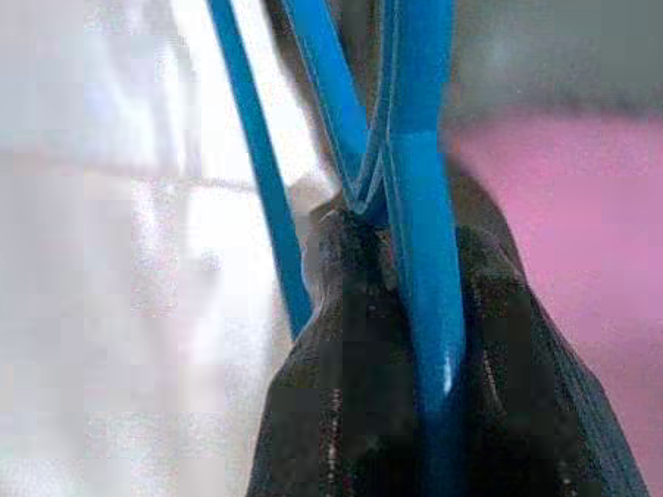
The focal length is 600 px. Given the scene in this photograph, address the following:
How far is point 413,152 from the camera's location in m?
0.068

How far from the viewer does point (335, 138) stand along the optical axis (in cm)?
10.5

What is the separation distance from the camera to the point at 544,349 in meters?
0.061

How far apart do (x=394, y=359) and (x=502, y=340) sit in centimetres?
1.1

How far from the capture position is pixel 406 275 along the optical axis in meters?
0.066

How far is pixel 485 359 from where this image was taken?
0.060m

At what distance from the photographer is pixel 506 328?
0.206 ft

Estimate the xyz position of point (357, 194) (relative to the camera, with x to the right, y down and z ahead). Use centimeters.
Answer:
(0.4, -0.8, 8.7)

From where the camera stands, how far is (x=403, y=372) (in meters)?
0.061

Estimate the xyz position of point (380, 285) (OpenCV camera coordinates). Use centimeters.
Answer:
(0.6, 0.5, 7.2)

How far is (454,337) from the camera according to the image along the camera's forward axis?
63 millimetres

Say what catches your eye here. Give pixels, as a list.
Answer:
- white garment [58,263]
- blue hanger [418,115]

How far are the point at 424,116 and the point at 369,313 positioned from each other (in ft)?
0.076
